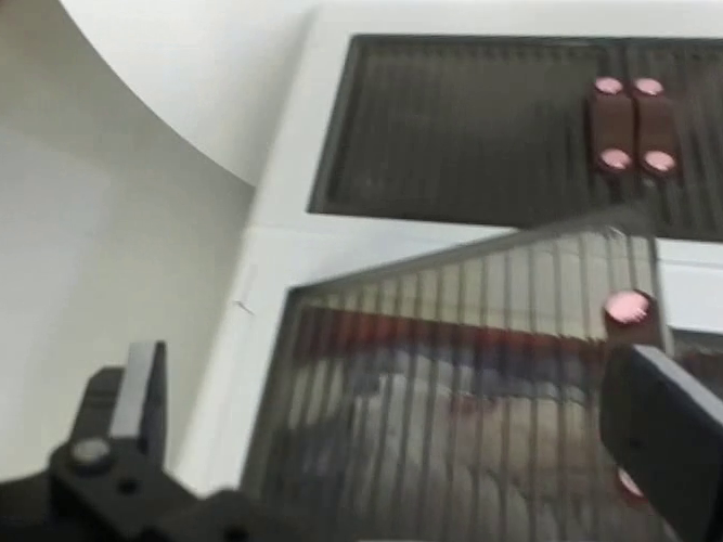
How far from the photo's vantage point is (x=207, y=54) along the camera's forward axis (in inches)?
29.10

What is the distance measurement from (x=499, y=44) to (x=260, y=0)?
20.8 centimetres

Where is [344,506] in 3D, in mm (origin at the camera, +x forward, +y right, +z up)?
(388, -9, -115)

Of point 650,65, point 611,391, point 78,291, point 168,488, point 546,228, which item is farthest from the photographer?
point 78,291

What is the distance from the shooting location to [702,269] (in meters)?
0.473

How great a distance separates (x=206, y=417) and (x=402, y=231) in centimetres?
17.5

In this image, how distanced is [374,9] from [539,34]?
13.5 centimetres

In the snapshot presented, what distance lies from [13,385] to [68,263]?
0.176 metres

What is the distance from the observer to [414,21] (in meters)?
0.669

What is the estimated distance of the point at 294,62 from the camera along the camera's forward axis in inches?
28.85

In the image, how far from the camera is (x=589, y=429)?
424 millimetres

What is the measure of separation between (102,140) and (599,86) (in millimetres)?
716

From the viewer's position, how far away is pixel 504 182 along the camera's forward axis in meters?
0.534

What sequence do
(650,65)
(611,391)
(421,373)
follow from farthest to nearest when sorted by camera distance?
(650,65) → (421,373) → (611,391)

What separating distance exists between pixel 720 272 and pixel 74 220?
0.751 metres

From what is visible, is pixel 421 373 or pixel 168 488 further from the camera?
pixel 421 373

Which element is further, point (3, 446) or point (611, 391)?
point (3, 446)

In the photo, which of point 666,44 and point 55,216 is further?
point 55,216

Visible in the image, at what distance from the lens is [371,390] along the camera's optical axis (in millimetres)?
432

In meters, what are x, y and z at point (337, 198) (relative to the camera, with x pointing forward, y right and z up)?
(0.531, -0.017, 0.048)

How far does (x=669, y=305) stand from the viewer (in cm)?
45.8

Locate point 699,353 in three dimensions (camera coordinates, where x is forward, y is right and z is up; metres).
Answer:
(0.438, 0.169, -0.043)

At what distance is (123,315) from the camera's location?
0.864m
